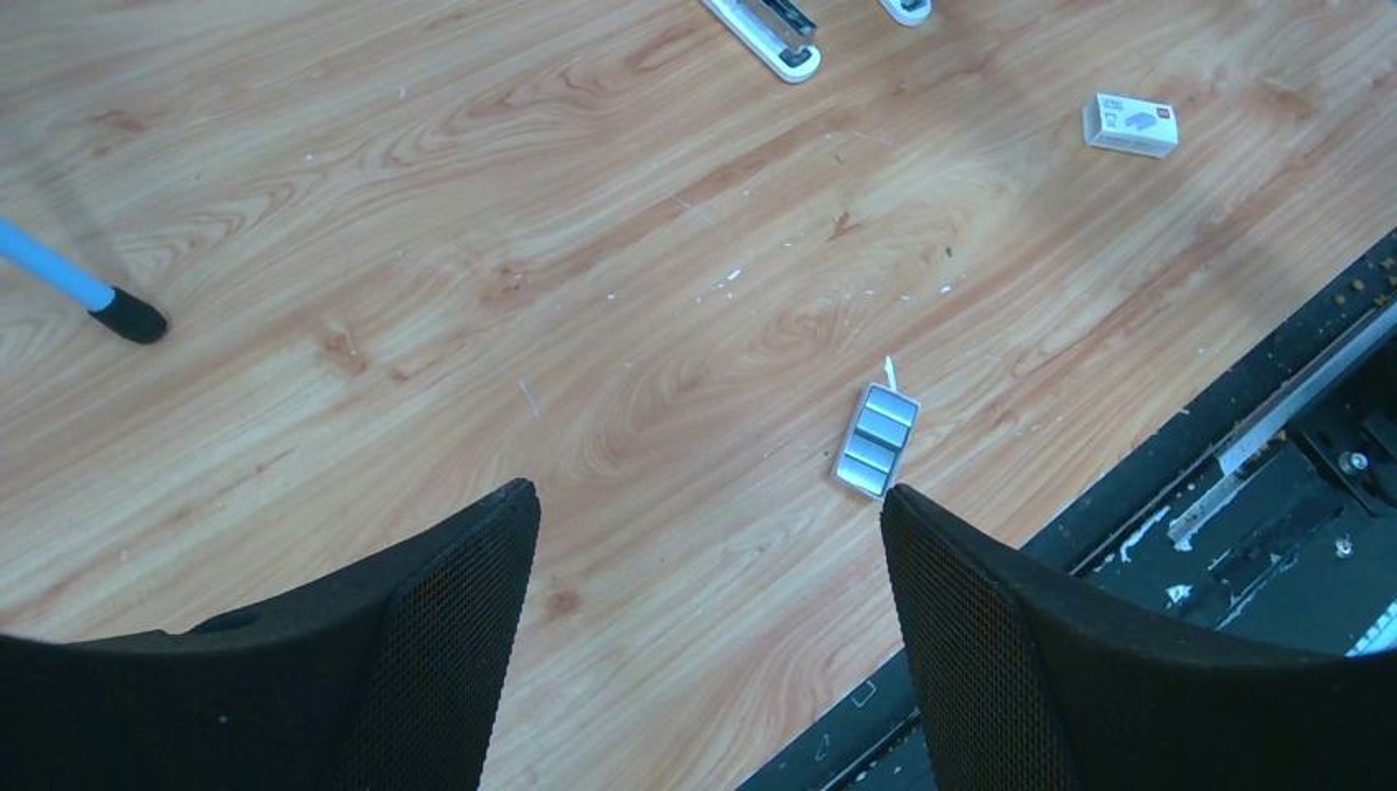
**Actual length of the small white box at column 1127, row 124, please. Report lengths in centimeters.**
Roughly 5.9 centimeters.

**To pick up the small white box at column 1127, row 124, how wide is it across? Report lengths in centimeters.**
Roughly 3.5 centimeters.

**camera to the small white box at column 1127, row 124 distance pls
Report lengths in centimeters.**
Somewhere near 45.2 centimeters.

